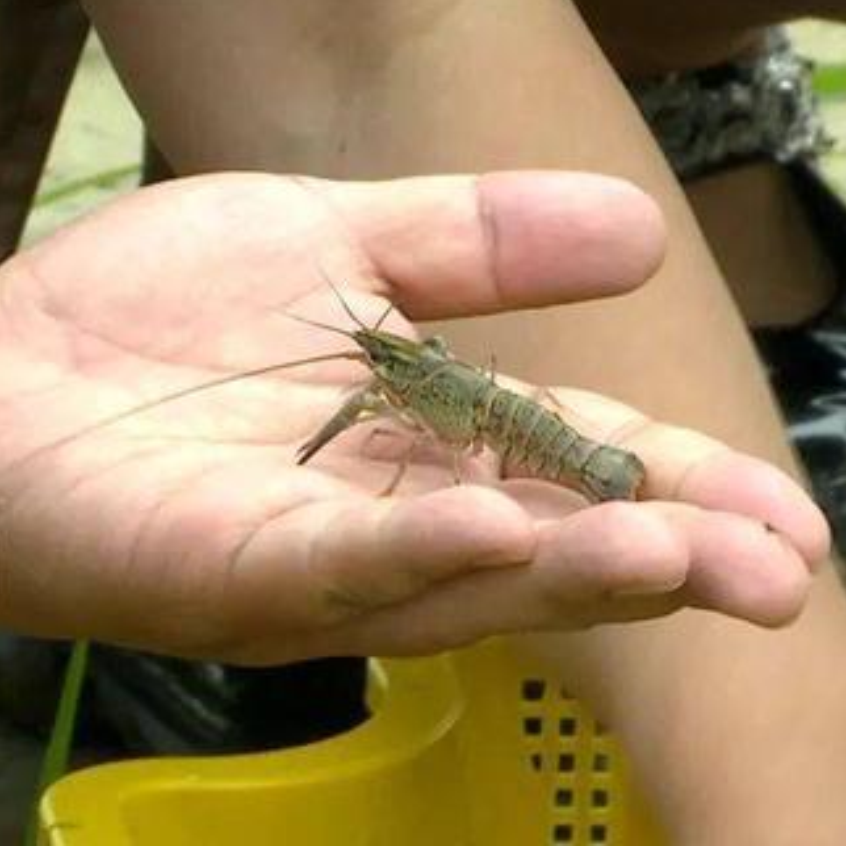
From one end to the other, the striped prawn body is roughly six centimetres.
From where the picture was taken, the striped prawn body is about eighty-five centimetres away.
